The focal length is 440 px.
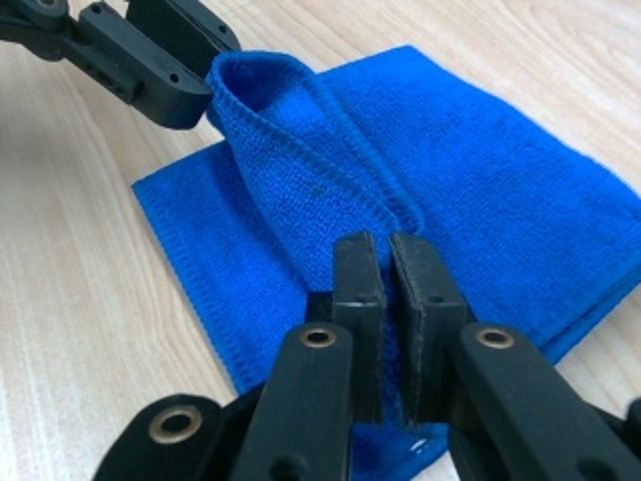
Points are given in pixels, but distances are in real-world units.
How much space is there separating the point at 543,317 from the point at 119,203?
0.583 ft

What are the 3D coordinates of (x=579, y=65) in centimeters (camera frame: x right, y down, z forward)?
(13.3, -9.0, 21.5)

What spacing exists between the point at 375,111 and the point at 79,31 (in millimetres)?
105

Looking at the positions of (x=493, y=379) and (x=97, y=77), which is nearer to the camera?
(x=493, y=379)

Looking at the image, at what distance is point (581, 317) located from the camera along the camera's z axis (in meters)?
0.121

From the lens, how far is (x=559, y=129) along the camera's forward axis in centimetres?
19.2

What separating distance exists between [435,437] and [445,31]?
0.728 feet

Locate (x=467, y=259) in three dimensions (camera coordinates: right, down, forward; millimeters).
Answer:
(48, 6, 138)

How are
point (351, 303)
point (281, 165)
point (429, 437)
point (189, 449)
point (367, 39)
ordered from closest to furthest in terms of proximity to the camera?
point (189, 449) → point (351, 303) → point (429, 437) → point (281, 165) → point (367, 39)

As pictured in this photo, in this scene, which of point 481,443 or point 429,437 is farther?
point 429,437

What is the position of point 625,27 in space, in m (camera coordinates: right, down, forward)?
(0.166, -0.116, 0.227)

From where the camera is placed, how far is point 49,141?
0.230 metres

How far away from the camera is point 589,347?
0.454 feet

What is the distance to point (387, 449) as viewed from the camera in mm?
102

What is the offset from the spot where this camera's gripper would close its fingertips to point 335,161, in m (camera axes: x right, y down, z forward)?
(-0.010, -0.031, 0.022)

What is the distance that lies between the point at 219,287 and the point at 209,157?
58 mm

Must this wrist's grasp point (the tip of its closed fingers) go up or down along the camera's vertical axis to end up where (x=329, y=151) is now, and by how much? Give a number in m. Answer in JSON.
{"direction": "up", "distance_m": 0.034}

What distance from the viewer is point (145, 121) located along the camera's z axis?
0.230 m

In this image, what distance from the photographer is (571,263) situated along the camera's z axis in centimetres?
12.7

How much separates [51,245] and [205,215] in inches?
3.00

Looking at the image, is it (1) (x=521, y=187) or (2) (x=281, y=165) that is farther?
(1) (x=521, y=187)

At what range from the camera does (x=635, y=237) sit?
0.126 meters

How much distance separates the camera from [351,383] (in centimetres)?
6.0

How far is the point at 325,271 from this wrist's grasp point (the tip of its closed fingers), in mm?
16

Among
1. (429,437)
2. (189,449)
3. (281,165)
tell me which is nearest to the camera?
(189,449)

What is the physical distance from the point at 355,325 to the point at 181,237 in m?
0.110

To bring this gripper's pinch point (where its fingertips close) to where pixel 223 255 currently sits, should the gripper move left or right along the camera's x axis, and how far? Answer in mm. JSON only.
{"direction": "left", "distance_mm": 49}
